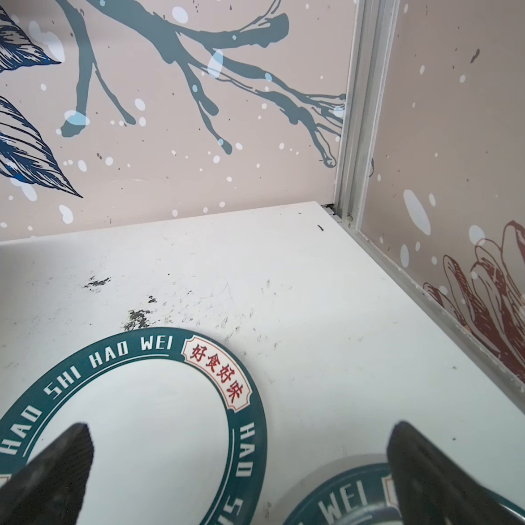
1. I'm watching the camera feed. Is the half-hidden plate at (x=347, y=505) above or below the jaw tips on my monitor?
below
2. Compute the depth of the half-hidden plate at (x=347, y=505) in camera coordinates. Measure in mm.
166
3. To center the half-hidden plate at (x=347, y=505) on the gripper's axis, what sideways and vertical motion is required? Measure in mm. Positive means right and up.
(61, -99)
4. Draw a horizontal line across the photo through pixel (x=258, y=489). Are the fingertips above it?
yes
